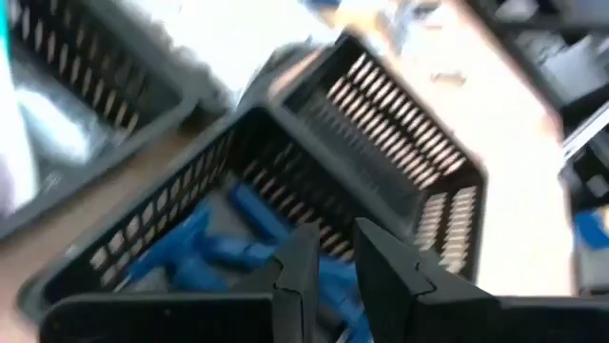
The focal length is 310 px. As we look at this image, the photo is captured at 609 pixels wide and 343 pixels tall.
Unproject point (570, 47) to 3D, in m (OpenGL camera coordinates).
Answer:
(0.504, 0.243, -0.583)

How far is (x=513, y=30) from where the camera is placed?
22.11 inches

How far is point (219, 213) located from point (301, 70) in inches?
3.62

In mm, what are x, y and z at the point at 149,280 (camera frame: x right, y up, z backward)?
(-72, -48, -139)

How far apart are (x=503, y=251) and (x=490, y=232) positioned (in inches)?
0.96

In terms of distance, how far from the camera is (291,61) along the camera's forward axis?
0.558ft

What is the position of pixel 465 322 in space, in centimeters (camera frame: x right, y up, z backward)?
(2.3, -2.1, -4.4)

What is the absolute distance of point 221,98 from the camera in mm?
132

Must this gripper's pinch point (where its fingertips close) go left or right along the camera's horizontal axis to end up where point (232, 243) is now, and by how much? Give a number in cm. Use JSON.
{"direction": "left", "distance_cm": 4.9}

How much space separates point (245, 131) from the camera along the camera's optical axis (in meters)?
0.152

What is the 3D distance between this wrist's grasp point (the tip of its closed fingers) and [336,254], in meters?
0.081

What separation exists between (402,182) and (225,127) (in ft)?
0.578

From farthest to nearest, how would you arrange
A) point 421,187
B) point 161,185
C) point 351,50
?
1. point 421,187
2. point 351,50
3. point 161,185

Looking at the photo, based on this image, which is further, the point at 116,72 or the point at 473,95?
the point at 473,95

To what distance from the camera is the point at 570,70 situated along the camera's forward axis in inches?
23.42

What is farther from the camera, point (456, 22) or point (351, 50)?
point (456, 22)

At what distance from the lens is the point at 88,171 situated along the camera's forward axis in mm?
102

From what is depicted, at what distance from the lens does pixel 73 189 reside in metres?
0.098

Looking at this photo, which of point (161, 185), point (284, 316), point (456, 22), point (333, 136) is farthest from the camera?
point (456, 22)

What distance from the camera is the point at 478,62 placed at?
0.504 meters

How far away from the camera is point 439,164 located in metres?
0.248

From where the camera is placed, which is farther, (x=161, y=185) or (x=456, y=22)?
(x=456, y=22)

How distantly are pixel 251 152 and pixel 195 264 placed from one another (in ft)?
0.202

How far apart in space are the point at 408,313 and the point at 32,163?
0.137 metres

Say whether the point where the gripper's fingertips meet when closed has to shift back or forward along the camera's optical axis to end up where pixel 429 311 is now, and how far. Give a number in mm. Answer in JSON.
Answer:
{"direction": "back", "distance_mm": 56}

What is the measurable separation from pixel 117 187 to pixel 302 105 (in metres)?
0.132

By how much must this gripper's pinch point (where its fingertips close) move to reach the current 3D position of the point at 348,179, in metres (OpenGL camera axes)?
(0.011, 0.017, -0.045)
